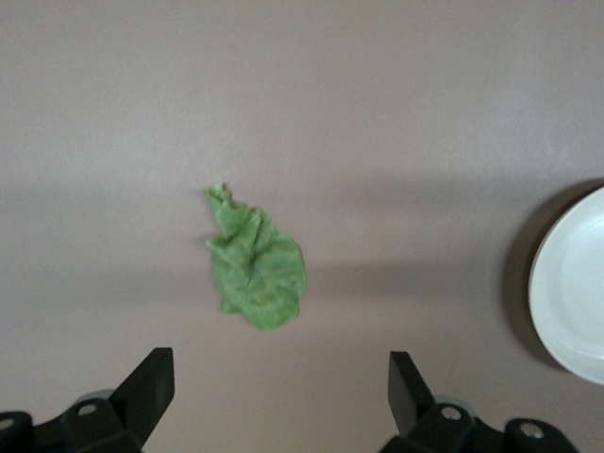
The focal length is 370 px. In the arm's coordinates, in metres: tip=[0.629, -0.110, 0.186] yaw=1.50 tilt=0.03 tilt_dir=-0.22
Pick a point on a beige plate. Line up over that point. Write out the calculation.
Beige plate: pixel (572, 288)
Going straight down, the gripper lands at: (295, 273)
Error right in the picture: about 0.261 m
Error up in the picture: about -0.020 m
Picture right, in the arm's axes = (cos(yaw), sin(yaw)) = (cos(1.50), sin(1.50)) = (0.071, 0.997)
Picture up, in the arm's axes = (-sin(yaw), cos(yaw)) = (-0.997, 0.071)
Move = error right * picture right + error up * picture up = 0.261 * (0.071, 0.997) + (-0.020) * (-0.997, 0.071) = (0.038, 0.259) m
New position = tip + move = (0.629, -0.110) + (0.038, 0.259) = (0.667, 0.149) m
Distance to move = sqrt(0.038^2 + 0.259^2) = 0.262 m
Lined up already (within 0.02 m)? 0.262 >= 0.02, so no
